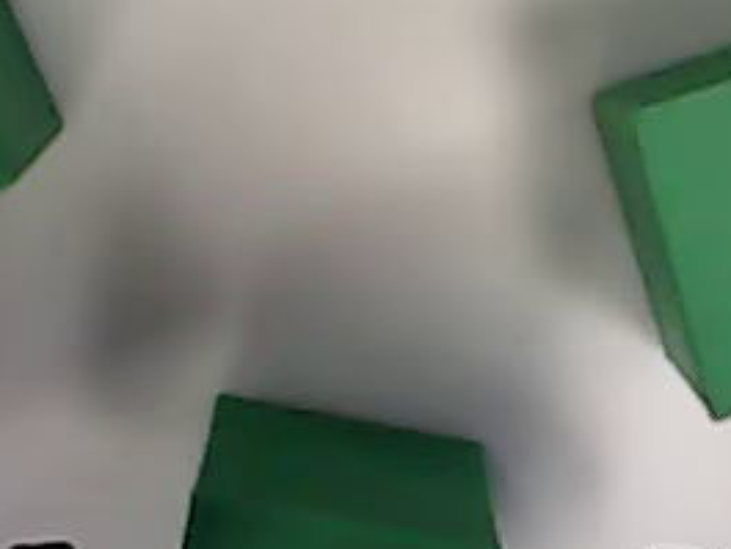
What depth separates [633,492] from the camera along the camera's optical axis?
0.12 m

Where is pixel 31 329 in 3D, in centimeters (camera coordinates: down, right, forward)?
(0.4, -2.5, 11.2)

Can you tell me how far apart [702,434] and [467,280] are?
0.02 metres

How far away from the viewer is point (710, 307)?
0.10 m

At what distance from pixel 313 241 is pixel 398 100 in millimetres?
12

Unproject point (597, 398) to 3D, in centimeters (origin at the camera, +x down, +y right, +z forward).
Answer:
(0.9, 1.8, 11.5)

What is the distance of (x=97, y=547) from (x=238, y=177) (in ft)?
0.10

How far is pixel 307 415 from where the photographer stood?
11.3cm

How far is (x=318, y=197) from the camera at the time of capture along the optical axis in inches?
4.38

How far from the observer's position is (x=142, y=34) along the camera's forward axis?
10.8cm

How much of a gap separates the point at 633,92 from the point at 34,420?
0.166 feet

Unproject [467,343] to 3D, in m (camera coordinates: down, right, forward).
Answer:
(0.005, 0.008, 0.114)

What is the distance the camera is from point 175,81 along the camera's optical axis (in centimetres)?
10.9

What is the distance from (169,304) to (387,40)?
25 millimetres

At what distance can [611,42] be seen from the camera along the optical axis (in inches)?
4.34

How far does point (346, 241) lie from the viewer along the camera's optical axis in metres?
0.11

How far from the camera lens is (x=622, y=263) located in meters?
0.11

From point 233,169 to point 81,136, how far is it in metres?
0.01
